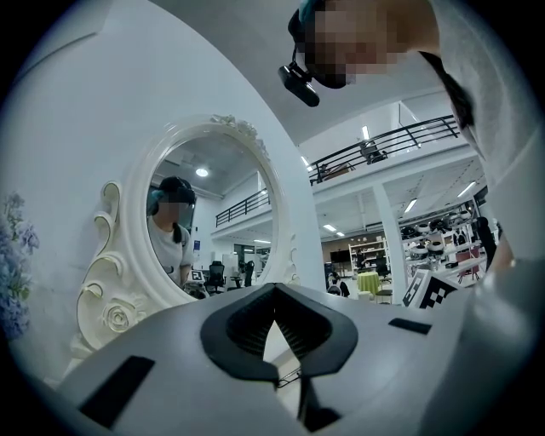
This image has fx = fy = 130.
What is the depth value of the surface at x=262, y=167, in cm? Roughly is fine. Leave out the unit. 57
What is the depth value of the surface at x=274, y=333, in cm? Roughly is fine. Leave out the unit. 29
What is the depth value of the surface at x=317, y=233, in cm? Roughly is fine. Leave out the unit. 100
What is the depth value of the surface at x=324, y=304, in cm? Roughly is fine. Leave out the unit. 7
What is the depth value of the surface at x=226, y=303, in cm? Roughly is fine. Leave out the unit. 7
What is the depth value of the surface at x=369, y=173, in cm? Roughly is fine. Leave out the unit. 228
